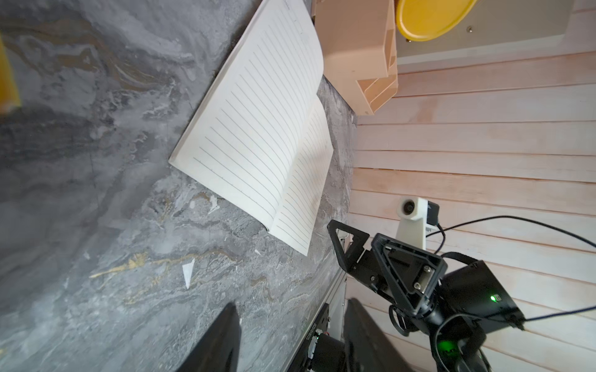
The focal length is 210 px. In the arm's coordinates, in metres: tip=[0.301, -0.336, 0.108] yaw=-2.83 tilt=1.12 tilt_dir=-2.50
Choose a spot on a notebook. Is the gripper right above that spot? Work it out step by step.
Notebook: at (255, 149)
Going straight down, the gripper lands at: (168, 262)
Gap right in the picture ≈ 0.077 m
Gap up in the picture ≈ 0.068 m
Picture right, in the arm's axes = (cos(yaw), sin(yaw)) = (cos(-2.83), sin(-2.83)) = (-0.952, -0.307)
Picture up, in the arm's axes = (-sin(yaw), cos(yaw)) = (0.307, -0.952)
Move = gap right × picture right + gap up × picture up = 0.077 × (-0.952, -0.307) + 0.068 × (0.307, -0.952) = (-0.052, -0.088) m
New position = tip + move = (0.301, -0.336) + (-0.052, -0.088) = (0.249, -0.424) m
Length of the move = √((-0.052)² + (-0.088)²) = 0.102 m
Lined up (within 0.02 m)? 0.102 ≥ 0.02, so no
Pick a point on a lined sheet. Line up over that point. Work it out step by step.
Lined sheet: at (292, 226)
Going straight down, the gripper lands at: (168, 262)
Gap right in the picture ≈ 0.173 m
Gap up in the picture ≈ -0.031 m, ignoring height (the point only appears above the landing spot because of the viewpoint)
Picture right, in the arm's axes = (cos(yaw), sin(yaw)) = (cos(-2.83), sin(-2.83)) = (-0.952, -0.307)
Picture up, in the arm's axes = (-sin(yaw), cos(yaw)) = (0.307, -0.952)
Move = gap right × picture right + gap up × picture up = 0.173 × (-0.952, -0.307) + (-0.031) × (0.307, -0.952) = (-0.174, -0.024) m
New position = tip + move = (0.301, -0.336) + (-0.174, -0.024) = (0.127, -0.360) m
Length of the move = √((-0.174)² + (-0.024)²) = 0.176 m
Lined up before the move (within 0.02 m)? 0.176 ≥ 0.02, so no
